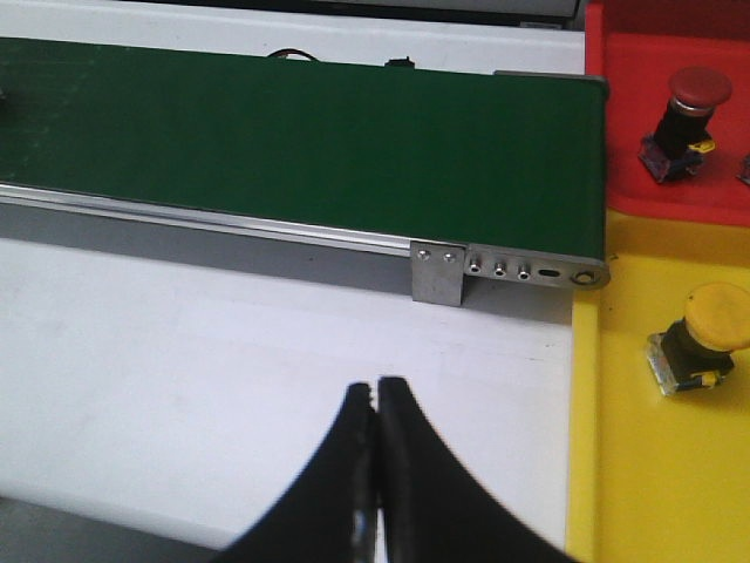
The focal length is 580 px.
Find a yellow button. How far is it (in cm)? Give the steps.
Pixel: (717, 307)
Edges: (717, 283), (717, 350)
Apparent size = 350 - 283 = 67 px
Physical size: about 3.5 cm
Depth = focal length * physical size / apparent size = 580 * 3.5 / 67 = 30.3 cm
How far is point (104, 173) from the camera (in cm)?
38.8
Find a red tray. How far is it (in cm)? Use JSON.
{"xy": [639, 41], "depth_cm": 52.1}
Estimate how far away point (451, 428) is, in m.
0.350
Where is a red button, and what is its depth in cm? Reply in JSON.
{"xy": [699, 87], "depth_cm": 37.6}
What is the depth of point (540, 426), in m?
0.346
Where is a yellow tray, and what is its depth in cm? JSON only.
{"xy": [660, 463], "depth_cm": 32.7}
